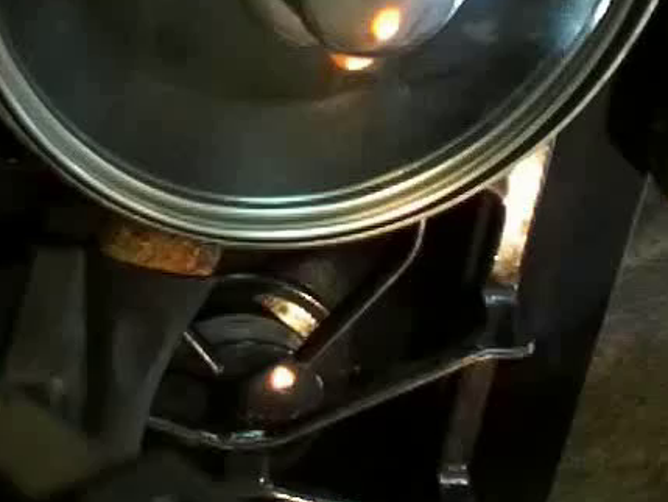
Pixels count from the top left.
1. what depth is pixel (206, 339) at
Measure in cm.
45 centimeters
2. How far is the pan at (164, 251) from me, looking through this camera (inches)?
13 inches
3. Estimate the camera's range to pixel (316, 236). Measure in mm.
351 millimeters
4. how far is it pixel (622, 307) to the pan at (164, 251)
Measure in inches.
11 inches
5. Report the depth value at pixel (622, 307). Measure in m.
0.55 meters
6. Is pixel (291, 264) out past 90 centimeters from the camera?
no
